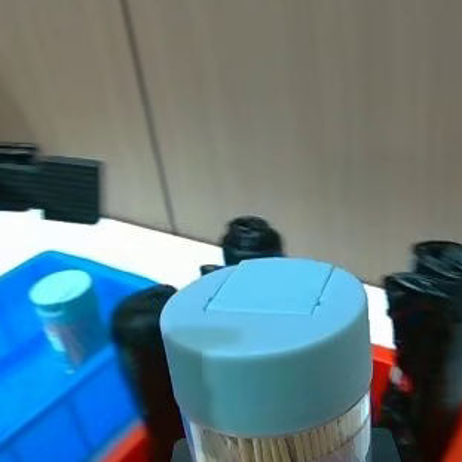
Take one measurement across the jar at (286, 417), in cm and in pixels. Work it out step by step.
Physical size: about 3.9 cm
Edge pixels: (186, 425), (369, 412)
Apparent size = sqrt((369 - 186)^2 + (425 - 412)^2) = 183 px
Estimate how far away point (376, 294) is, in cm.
55.5
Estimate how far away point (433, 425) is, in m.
0.319
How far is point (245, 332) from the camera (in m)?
0.111
